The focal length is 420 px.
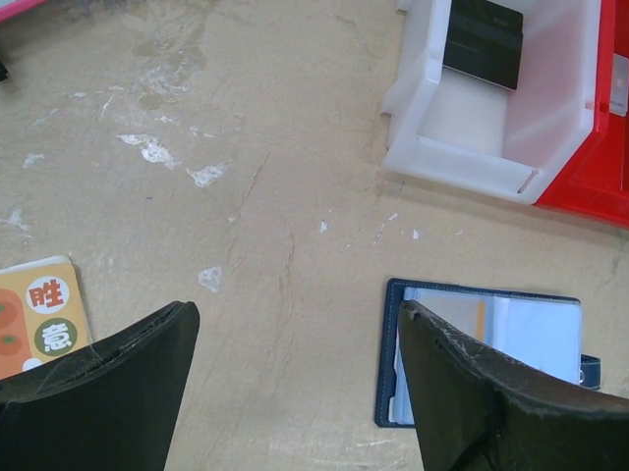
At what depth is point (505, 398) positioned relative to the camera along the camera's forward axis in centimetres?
6.7

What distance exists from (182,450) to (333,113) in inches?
9.89

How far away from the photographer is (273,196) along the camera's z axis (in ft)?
0.97

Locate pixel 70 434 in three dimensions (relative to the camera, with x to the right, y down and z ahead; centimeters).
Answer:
(-4.2, 3.4, 7.1)

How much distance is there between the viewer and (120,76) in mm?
282

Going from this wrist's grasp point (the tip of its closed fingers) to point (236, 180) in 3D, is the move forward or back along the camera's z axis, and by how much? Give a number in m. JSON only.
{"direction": "forward", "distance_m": 0.143}

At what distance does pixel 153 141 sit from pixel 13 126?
0.274ft

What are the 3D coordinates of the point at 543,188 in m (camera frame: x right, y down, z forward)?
(0.164, -0.033, 0.300)

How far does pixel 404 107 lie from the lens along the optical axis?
0.903ft

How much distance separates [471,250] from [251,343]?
180 millimetres

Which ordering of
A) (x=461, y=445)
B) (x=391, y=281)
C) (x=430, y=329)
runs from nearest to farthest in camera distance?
(x=461, y=445) → (x=430, y=329) → (x=391, y=281)

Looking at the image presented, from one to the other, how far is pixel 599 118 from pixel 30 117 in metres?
0.36

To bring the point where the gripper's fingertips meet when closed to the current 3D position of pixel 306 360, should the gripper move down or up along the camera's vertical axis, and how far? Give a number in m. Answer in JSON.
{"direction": "down", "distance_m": 0.059}

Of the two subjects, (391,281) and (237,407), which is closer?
(237,407)

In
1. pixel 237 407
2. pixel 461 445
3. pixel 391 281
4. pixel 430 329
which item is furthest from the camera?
pixel 391 281

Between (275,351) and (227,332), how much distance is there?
0.114 ft

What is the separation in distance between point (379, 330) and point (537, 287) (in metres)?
0.14

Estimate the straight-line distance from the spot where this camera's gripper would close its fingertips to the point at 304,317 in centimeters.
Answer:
14.5

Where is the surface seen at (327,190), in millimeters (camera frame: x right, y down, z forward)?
(10, -32, 305)

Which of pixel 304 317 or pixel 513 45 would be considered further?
pixel 513 45

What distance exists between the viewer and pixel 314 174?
30.4cm

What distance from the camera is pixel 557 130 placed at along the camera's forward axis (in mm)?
285

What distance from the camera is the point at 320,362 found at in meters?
0.29

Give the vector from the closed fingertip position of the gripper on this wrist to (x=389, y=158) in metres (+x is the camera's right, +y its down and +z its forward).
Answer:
(0.057, -0.078, 0.134)

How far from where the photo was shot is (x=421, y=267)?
0.31m

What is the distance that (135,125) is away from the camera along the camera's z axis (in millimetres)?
280
